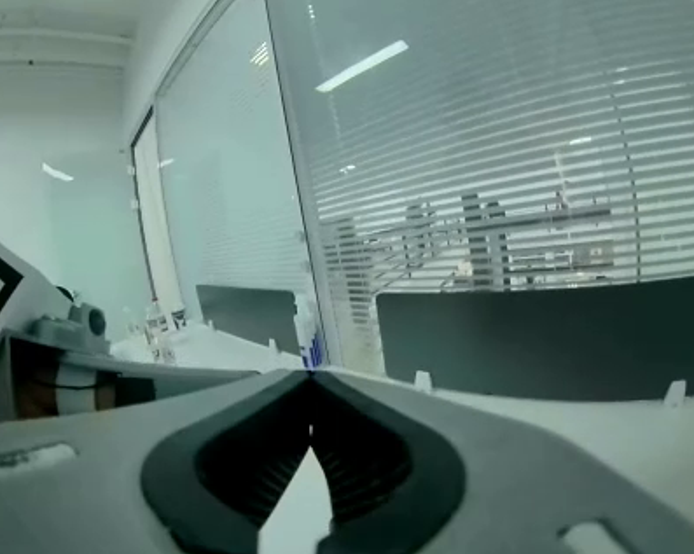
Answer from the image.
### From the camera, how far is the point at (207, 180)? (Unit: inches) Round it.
43 inches.

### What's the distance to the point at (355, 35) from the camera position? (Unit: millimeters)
531 millimeters.

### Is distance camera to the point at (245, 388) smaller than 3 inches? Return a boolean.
False

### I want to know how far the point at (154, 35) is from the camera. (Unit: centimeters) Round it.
114 centimeters.

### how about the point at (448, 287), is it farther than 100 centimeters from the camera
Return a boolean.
False

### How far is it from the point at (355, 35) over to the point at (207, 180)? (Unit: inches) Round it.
36 inches.

